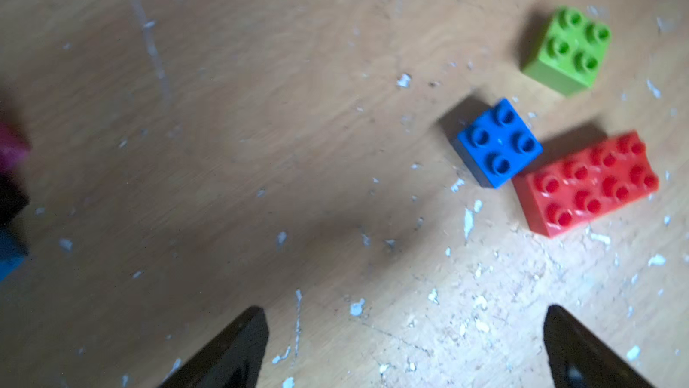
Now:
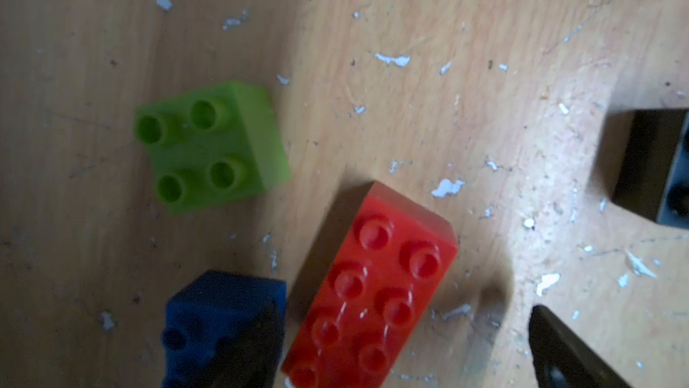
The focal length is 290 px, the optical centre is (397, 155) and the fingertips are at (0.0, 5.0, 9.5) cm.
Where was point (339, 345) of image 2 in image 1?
[586, 185]
